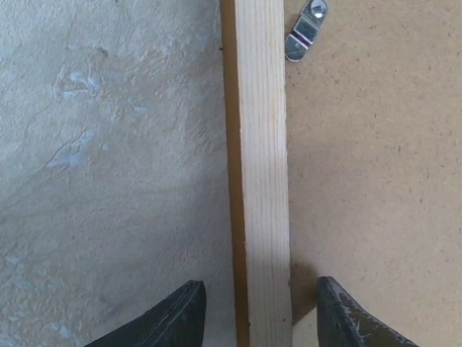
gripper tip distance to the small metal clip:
0.09 m
